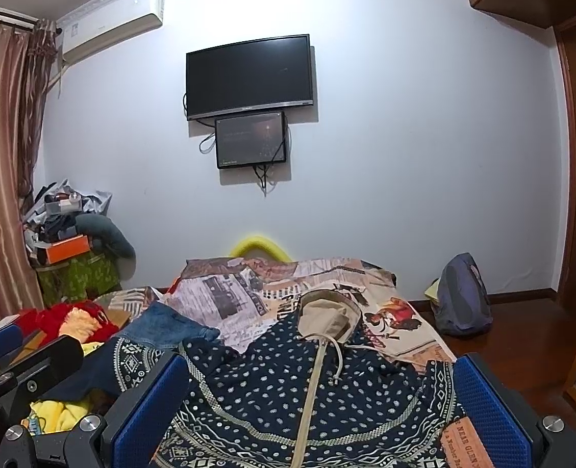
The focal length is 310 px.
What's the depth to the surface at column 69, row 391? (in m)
About 0.471 m.
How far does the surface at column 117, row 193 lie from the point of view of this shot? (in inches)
Depth: 73.7 in.
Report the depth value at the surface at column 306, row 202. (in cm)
Looks like 176.5 cm.
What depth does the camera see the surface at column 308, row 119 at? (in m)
1.668 m or so.
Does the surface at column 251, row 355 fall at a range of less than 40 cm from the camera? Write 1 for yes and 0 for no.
0
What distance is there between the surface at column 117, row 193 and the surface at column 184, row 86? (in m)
0.804 m or so.
